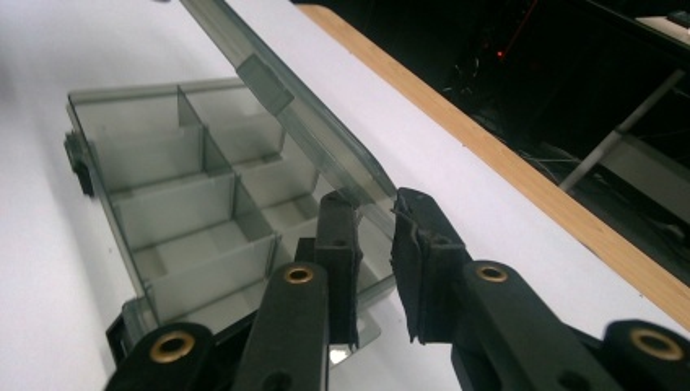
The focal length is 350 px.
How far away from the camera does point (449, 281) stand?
75mm

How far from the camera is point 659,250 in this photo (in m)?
1.52

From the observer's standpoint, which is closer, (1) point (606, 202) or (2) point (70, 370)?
(2) point (70, 370)

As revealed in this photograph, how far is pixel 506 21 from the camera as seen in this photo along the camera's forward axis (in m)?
1.70

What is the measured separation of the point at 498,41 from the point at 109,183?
1.95 meters

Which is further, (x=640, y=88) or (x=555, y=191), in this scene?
(x=640, y=88)

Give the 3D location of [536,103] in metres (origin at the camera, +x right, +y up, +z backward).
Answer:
(0.858, 0.415, -1.564)

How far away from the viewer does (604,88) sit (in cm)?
141.2

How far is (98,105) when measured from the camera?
0.729 feet

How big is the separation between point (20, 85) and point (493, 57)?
6.287 feet

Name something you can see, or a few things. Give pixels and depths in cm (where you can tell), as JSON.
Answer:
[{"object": "lid", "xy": [285, 106]}, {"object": "box", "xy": [186, 214], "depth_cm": 20.3}]

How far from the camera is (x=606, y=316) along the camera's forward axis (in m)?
0.26

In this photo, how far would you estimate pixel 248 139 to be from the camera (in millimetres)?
258

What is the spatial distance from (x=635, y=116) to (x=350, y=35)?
4.094ft

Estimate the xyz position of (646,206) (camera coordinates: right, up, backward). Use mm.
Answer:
(1429, -44, -1650)

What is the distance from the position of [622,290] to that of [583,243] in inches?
2.79

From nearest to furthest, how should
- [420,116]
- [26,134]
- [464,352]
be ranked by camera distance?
[464,352], [26,134], [420,116]

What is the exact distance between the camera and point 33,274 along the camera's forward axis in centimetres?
17.7
